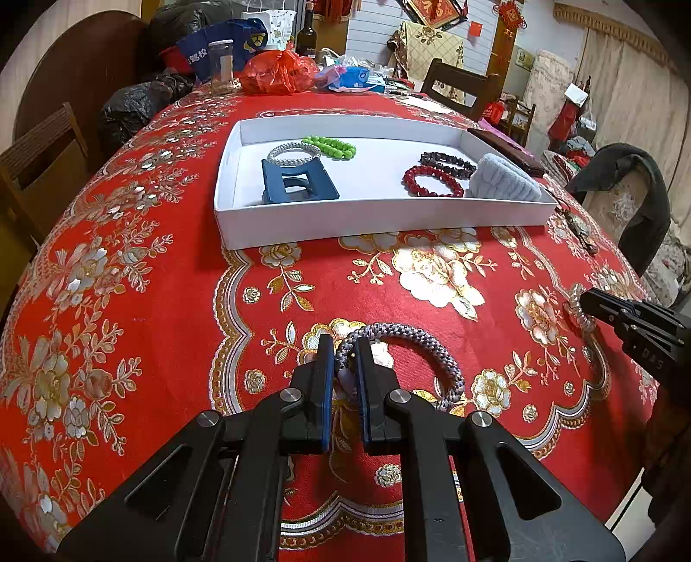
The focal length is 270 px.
Between the point at (379, 184) and the point at (167, 325), the greater distance from the camera belongs to the point at (379, 184).
Checking the point at (558, 380) against the point at (367, 371), the farther from the camera turns out to be the point at (558, 380).
Between the point at (156, 376) and the point at (445, 275), the one that lies farther from the camera is the point at (445, 275).
The straight-line distance between the point at (558, 380) and the point at (367, 371) is 14.2 centimeters.
The distance from the camera to the point at (556, 393) is 11.8 centimeters.
